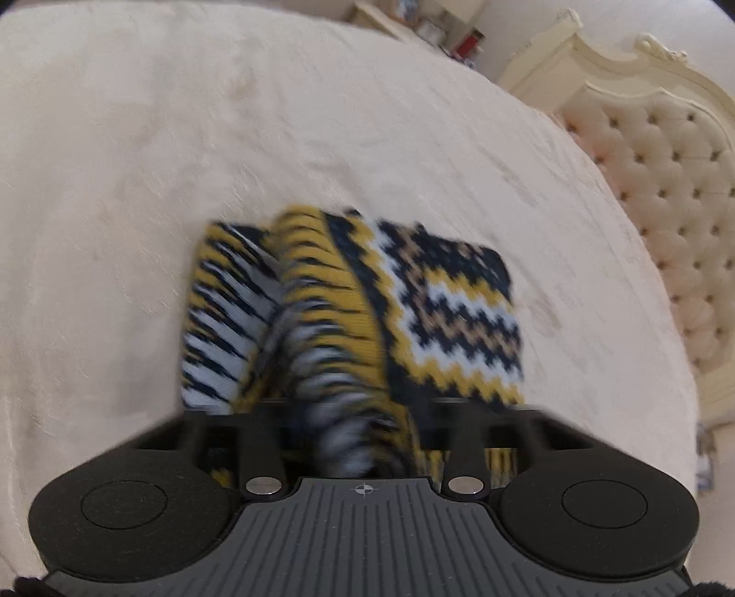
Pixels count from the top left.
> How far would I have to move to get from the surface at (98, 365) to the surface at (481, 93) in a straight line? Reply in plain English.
Straight-line distance, the surface at (98, 365) to the surface at (481, 93): 31.9 inches.
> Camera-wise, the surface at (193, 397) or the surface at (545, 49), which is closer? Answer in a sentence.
Measured from the camera, the closer of the surface at (193, 397) and the surface at (545, 49) is the surface at (193, 397).
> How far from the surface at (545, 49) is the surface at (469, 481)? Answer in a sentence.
A straight line from the surface at (469, 481) to the surface at (545, 49) would be 55.7 inches long.
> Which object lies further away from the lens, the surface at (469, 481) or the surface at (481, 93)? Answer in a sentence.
Between the surface at (469, 481) and the surface at (481, 93), the object deeper in the scene is the surface at (481, 93).
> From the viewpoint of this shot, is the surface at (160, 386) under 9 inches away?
Yep.
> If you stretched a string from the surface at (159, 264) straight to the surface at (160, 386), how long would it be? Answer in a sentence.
The segment joining the surface at (159, 264) and the surface at (160, 386) has a length of 2.5 inches.
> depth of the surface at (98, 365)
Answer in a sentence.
From the viewpoint of this photo, the surface at (98, 365) is 4.7 inches away.
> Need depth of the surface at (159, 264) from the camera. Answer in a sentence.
The range from the camera to the surface at (159, 264) is 6.1 inches.
